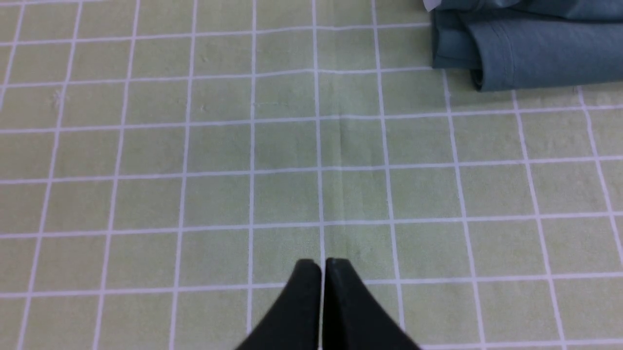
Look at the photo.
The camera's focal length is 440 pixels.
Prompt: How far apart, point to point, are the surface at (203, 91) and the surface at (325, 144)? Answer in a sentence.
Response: The vector from the surface at (203, 91) to the surface at (325, 144) has a length of 10.2 centimeters.

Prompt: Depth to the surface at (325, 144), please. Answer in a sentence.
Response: From the viewpoint of this photo, the surface at (325, 144) is 31.4 centimeters away.

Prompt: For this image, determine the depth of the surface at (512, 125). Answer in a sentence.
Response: As far as I can tell, the surface at (512, 125) is 31.4 centimeters from the camera.

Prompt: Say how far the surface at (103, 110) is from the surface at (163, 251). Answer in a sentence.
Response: A string stretched from the surface at (103, 110) to the surface at (163, 251) would measure 12.0 centimeters.

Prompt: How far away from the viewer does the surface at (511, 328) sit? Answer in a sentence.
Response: From the viewpoint of this photo, the surface at (511, 328) is 27.0 centimeters away.

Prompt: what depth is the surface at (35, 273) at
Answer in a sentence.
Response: The surface at (35, 273) has a depth from the camera of 29.1 centimeters.

